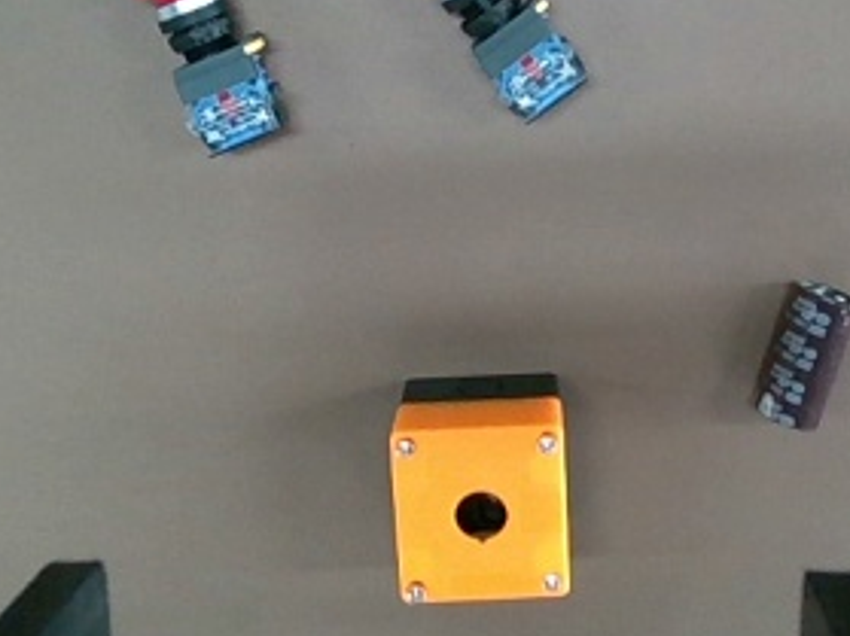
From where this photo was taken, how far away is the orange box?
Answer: Approximately 0.489 meters.
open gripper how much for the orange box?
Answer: Approximately 0.071 meters.
